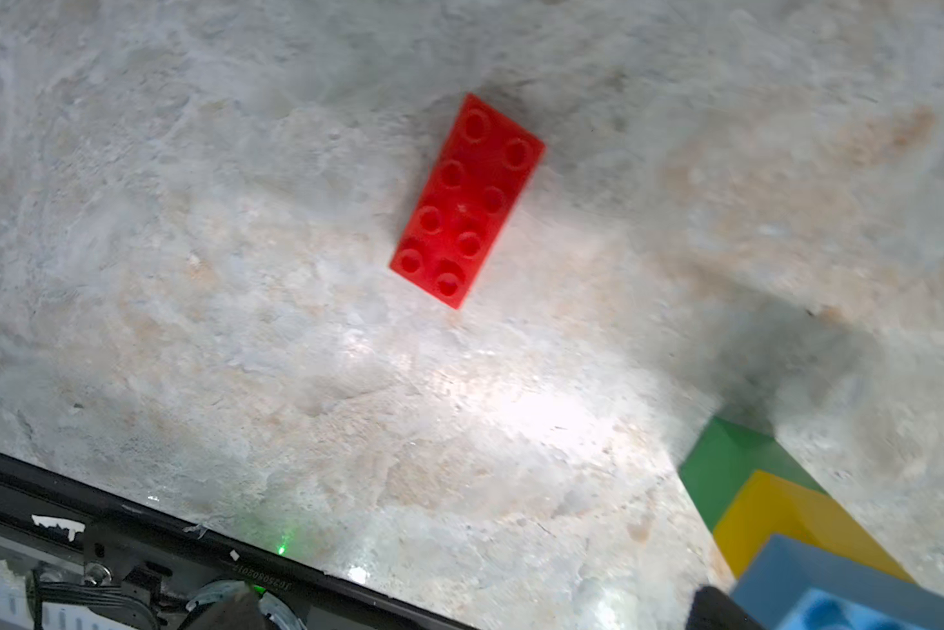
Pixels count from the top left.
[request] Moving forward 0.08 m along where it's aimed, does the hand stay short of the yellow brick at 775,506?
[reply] No
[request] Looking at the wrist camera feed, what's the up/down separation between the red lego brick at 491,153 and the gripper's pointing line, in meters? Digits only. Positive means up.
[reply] 0.079
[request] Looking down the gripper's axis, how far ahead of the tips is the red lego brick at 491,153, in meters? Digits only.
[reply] 0.101
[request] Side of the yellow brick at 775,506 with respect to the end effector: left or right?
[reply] right
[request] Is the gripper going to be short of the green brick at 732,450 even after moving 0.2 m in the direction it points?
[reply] No
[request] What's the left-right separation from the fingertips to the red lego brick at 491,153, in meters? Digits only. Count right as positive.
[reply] 0.006
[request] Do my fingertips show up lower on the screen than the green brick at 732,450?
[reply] Yes
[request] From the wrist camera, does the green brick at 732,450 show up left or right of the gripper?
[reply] right
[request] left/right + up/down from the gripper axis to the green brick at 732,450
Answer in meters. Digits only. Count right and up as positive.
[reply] (0.105, -0.022)
